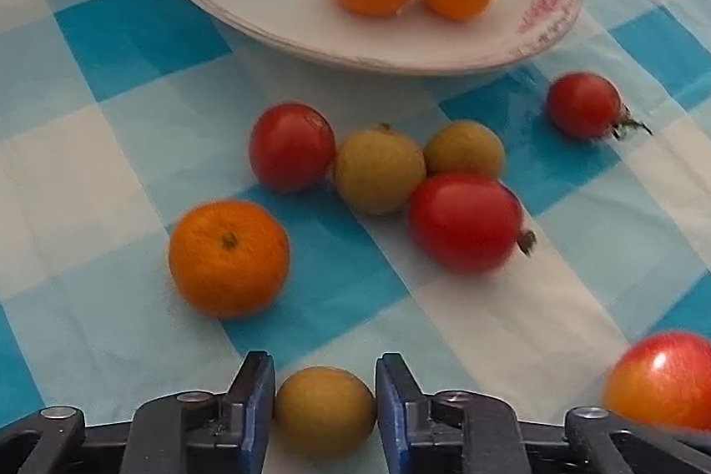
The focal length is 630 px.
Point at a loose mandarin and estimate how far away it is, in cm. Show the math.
Position in the image: (229, 257)
Endpoints: (168, 259), (290, 259)
Span in the image = 290 − 168 = 122 px
Real span ≈ 3.3 cm
Distance = focal length × real span ÷ span in the image = 630 × 3.3 ÷ 122 = 17.0 cm
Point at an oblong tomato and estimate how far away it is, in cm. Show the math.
Position in the image: (465, 222)
Endpoints: (421, 183), (509, 255)
Span in the image = √((509 − 421)² + (255 − 183)²) = 114 px
Real span ≈ 3.4 cm
Distance = focal length × real span ÷ span in the image = 630 × 3.4 ÷ 114 = 18.8 cm
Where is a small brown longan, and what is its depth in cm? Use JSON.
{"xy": [325, 411], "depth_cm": 13.9}
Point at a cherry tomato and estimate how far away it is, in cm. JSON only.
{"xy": [291, 147], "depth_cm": 18.3}
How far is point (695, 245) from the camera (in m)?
0.215
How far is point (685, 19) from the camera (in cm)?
28.3
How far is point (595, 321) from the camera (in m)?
0.194
